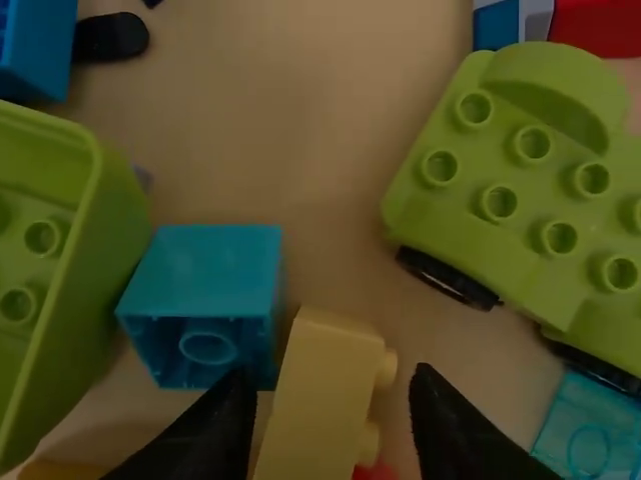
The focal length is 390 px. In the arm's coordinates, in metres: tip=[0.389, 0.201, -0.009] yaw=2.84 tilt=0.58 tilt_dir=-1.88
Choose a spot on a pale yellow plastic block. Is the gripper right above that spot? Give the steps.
Pale yellow plastic block: pixel (322, 396)
Going straight down, the gripper lands at: (331, 385)
Offset right in the picture: about -0.001 m
Offset up in the picture: about 0.001 m
Picture right, in the arm's axes = (cos(yaw), sin(yaw)) = (cos(2.84), sin(2.84)) = (-0.955, 0.297)
Picture up, in the arm's axes = (-sin(yaw), cos(yaw)) = (-0.297, -0.955)
Move = offset right * picture right + offset up * picture up = -0.001 * (-0.955, 0.297) + 0.001 * (-0.297, -0.955) = (0.001, -0.001) m
New position = tip + move = (0.389, 0.201) + (0.001, -0.001) = (0.390, 0.200) m
Length of the move = sqrt(0.001^2 + (-0.001)^2) = 0.001 m
Lined up (within 0.02 m)? 0.001 < 0.02, so yes
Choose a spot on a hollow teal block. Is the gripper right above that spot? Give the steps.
Hollow teal block: pixel (208, 265)
Going straight down, the gripper lands at: (331, 385)
Offset right in the picture: about -0.028 m
Offset up in the picture: about 0.029 m
Picture right, in the arm's axes = (cos(yaw), sin(yaw)) = (cos(2.84), sin(2.84)) = (-0.955, 0.297)
Picture up, in the arm's axes = (-sin(yaw), cos(yaw)) = (-0.297, -0.955)
Move = offset right * picture right + offset up * picture up = -0.028 * (-0.955, 0.297) + 0.029 * (-0.297, -0.955) = (0.018, -0.036) m
New position = tip + move = (0.389, 0.201) + (0.018, -0.036) = (0.407, 0.165) m
Length of the move = sqrt(0.018^2 + (-0.036)^2) = 0.040 m
Lined up (within 0.02 m)? 0.040 >= 0.02, so no
